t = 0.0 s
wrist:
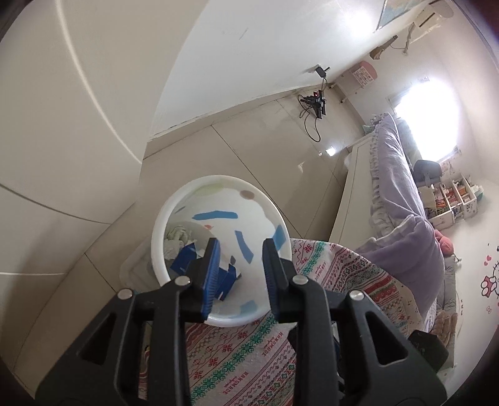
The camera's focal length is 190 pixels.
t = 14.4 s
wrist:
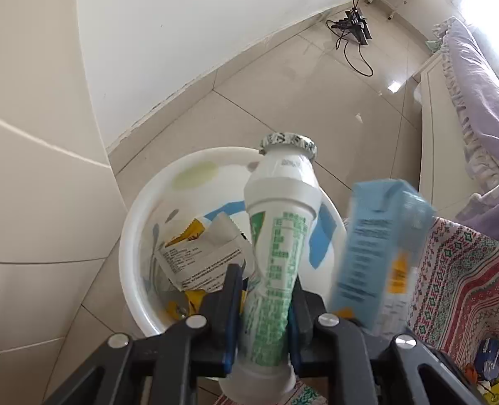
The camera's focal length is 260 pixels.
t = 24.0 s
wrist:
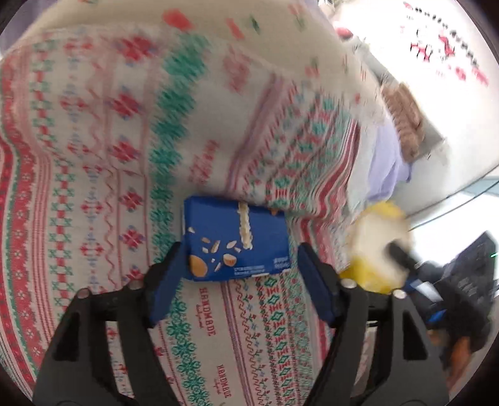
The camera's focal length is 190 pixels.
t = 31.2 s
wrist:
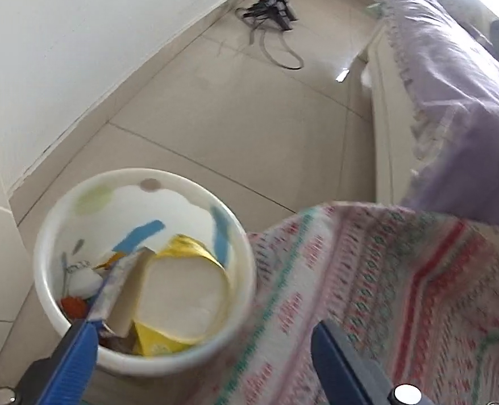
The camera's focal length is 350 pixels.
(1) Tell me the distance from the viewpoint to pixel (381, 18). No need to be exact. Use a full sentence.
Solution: Pixel (381, 18) appears at a camera distance of 144 centimeters.
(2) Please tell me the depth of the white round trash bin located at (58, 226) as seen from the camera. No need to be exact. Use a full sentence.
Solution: From where the picture was taken, the white round trash bin located at (58, 226) is about 27 centimeters away.
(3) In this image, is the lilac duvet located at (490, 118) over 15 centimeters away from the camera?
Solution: Yep
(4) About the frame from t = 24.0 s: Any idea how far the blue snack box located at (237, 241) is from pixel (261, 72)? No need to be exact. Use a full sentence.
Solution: Taking depth into account, the blue snack box located at (237, 241) and pixel (261, 72) are 11 centimeters apart.
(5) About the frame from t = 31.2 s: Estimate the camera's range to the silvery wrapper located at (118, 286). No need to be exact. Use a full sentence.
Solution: The silvery wrapper located at (118, 286) sits 29 centimeters from the camera.
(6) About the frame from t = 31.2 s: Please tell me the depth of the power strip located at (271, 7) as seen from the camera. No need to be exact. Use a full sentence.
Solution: From where the picture was taken, the power strip located at (271, 7) is about 136 centimeters away.
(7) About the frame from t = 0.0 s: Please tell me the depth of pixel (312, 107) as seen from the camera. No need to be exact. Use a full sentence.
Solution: Measured from the camera, pixel (312, 107) is 129 centimeters away.
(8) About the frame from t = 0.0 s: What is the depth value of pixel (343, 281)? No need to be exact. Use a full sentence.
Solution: Measured from the camera, pixel (343, 281) is 30 centimeters away.
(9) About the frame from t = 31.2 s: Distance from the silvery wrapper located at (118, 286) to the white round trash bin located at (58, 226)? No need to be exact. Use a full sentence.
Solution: Between the white round trash bin located at (58, 226) and the silvery wrapper located at (118, 286), the distance is 8 centimeters.
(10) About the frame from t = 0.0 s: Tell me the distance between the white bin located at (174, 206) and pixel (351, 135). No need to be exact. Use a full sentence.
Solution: Measured in 3D, the distance from the white bin located at (174, 206) to pixel (351, 135) is 217 centimeters.
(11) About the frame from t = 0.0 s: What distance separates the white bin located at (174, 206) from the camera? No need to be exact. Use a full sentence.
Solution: Along the camera's viewing axis, the white bin located at (174, 206) is 21 centimeters out.
